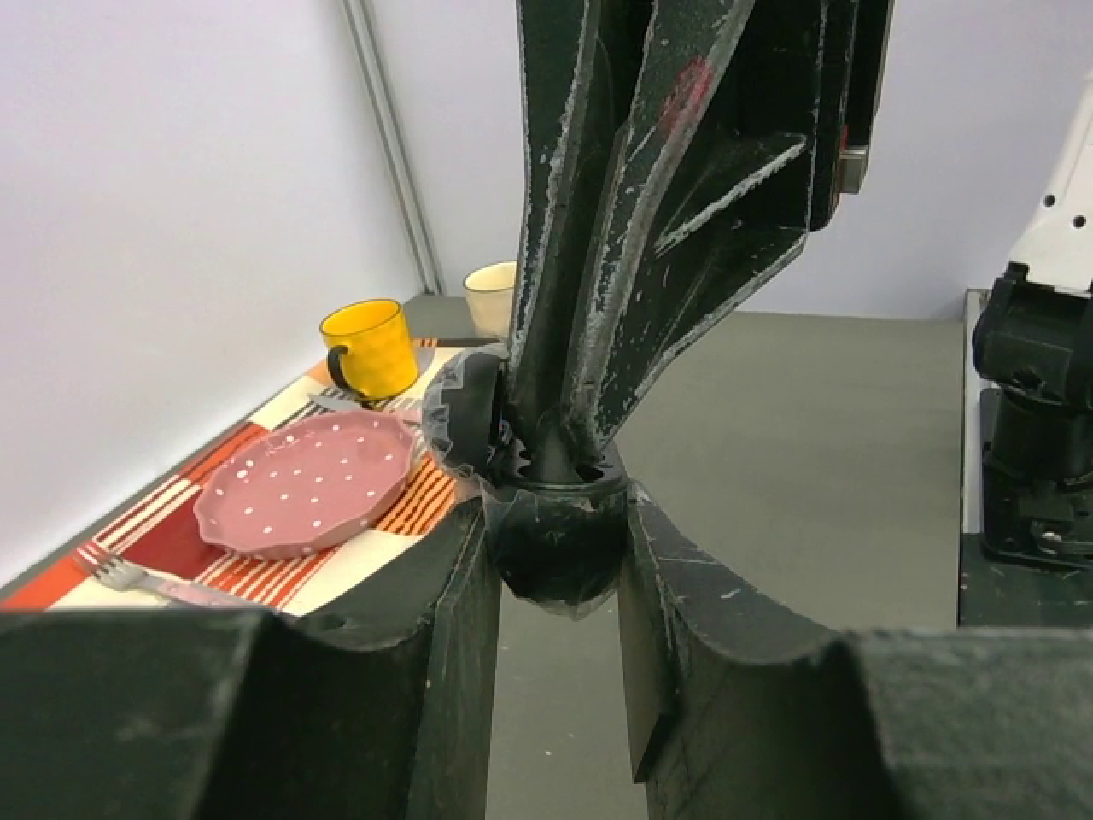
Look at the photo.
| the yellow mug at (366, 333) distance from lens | 26.8 inches |
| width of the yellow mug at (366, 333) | 3.6 inches |
